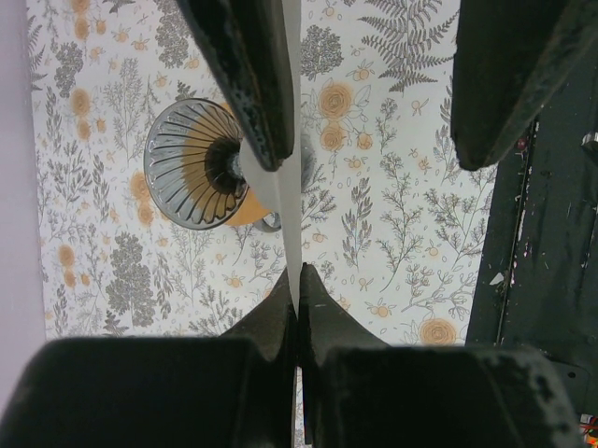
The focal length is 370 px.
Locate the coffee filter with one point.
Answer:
(291, 200)

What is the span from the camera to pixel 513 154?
0.367 meters

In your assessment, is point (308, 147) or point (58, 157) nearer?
point (308, 147)

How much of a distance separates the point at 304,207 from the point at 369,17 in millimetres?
223

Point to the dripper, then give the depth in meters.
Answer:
[199, 176], 0.359 meters

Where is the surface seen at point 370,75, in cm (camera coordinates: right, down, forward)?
(7.2, -16.4, 39.9)

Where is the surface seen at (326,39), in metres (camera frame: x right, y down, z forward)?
(0.025, -0.209, 0.411)

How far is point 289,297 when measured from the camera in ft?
0.347

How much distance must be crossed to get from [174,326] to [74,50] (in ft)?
1.469

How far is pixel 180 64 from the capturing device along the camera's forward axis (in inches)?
19.13

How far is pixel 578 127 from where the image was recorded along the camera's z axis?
1.098 ft

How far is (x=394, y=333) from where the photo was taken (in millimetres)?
432

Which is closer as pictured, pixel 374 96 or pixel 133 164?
pixel 374 96

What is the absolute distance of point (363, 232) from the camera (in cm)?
42.9

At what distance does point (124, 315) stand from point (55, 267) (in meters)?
0.171

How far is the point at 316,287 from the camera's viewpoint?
115mm

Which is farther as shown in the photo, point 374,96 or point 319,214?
point 319,214

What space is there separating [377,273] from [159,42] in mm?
420

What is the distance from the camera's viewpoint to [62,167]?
598mm
